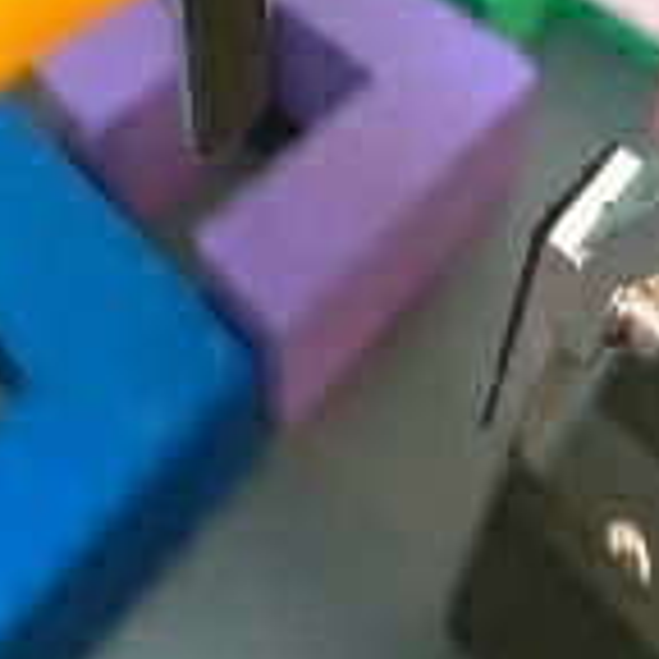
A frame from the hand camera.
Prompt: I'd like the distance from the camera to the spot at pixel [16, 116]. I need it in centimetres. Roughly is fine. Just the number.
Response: 18

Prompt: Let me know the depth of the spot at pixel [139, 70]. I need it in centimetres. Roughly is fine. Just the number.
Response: 20

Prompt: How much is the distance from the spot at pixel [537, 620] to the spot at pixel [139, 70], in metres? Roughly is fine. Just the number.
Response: 0.15

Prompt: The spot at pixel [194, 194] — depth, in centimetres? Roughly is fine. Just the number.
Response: 22

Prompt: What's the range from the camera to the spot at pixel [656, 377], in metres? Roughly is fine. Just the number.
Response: 0.17

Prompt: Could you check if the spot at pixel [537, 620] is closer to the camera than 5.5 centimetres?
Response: nope

